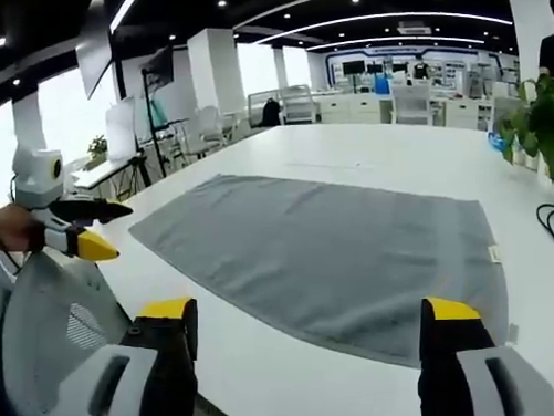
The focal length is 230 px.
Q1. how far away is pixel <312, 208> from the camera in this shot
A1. 43.5cm, roughly.

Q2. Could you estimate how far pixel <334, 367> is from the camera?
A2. Roughly 17.5cm from the viewpoint.

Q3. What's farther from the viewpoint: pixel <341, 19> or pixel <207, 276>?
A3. It would be pixel <341, 19>.

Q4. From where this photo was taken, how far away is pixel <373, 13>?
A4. Somewhere near 346.3cm.

